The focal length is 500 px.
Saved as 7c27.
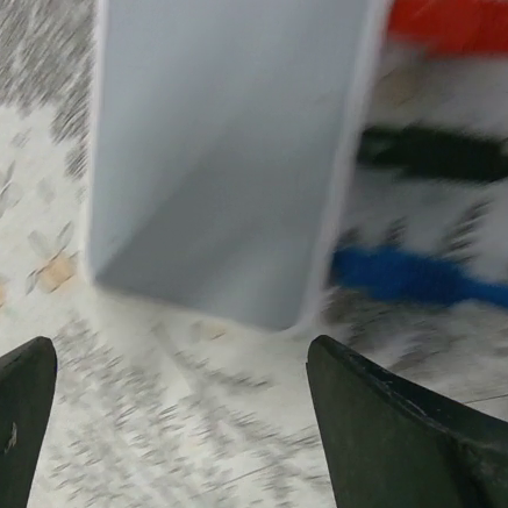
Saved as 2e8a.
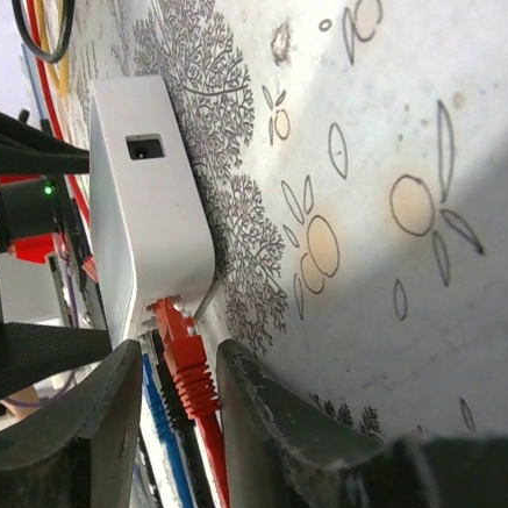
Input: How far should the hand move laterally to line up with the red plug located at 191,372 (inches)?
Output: 0.1in right
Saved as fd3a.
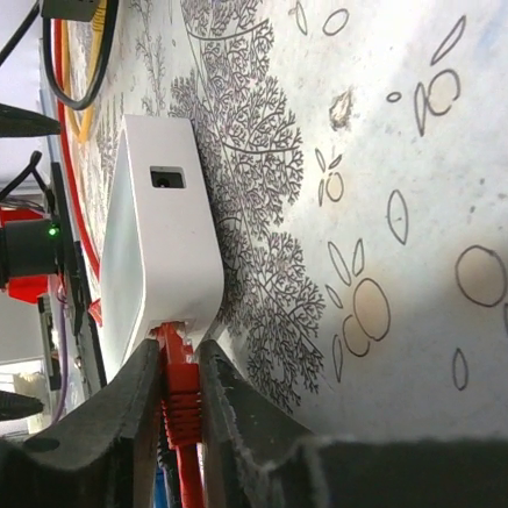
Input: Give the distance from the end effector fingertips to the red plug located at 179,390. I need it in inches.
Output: 0.9in
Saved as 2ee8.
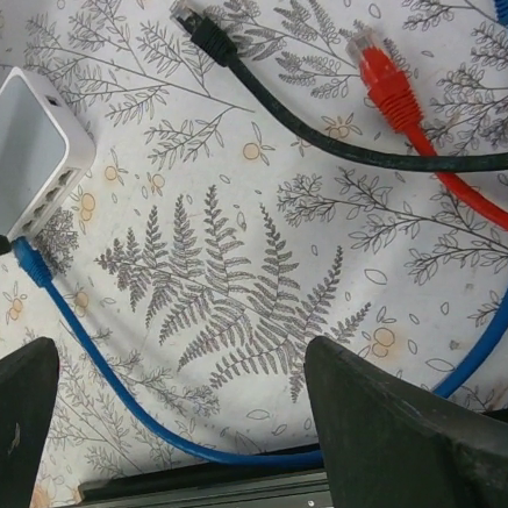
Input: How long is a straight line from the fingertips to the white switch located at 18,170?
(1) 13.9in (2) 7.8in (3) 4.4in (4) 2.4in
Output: (2)
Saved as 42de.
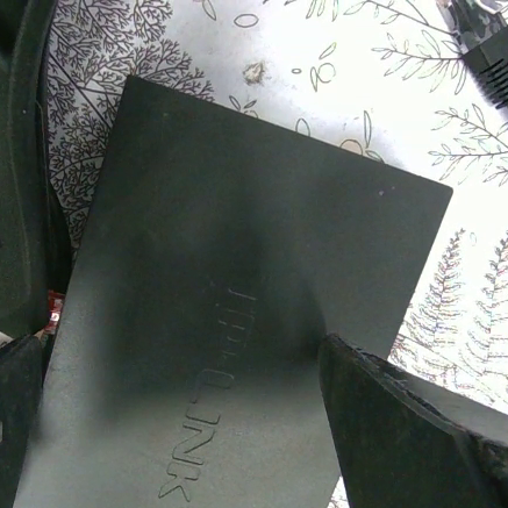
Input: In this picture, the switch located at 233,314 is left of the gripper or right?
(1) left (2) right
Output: (2)
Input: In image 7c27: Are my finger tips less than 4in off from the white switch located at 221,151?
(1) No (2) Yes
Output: (2)
